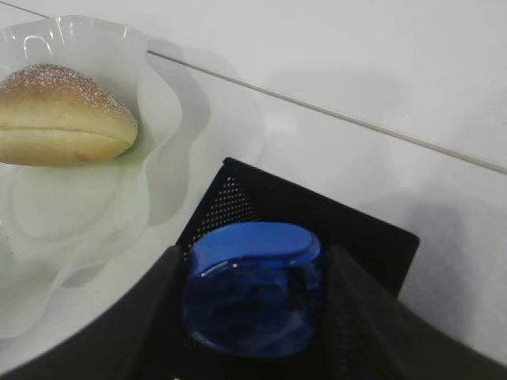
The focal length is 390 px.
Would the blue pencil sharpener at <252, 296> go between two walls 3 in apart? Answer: yes
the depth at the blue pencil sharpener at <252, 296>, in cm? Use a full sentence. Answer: The blue pencil sharpener at <252, 296> is at a depth of 10.0 cm.
